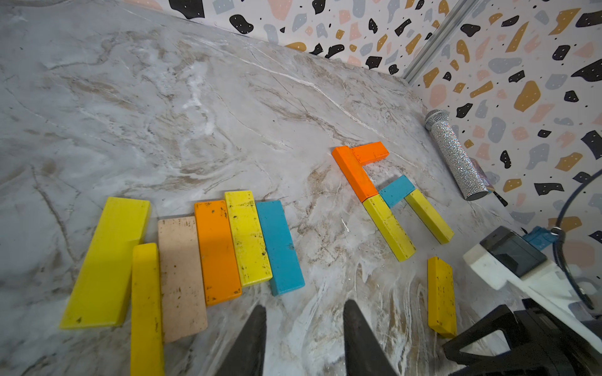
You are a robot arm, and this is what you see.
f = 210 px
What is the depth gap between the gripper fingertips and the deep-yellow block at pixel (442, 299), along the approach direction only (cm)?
11.8 centimeters.
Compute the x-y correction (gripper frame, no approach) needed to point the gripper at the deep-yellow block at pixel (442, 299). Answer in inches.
Right by 7.1 inches and down by 5.5 inches.
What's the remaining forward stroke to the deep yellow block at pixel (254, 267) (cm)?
8.2 centimeters.
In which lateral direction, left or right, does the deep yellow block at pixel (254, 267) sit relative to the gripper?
Left.
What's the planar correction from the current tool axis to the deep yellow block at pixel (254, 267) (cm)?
Left by 3.9 centimeters and down by 5.3 centimeters.
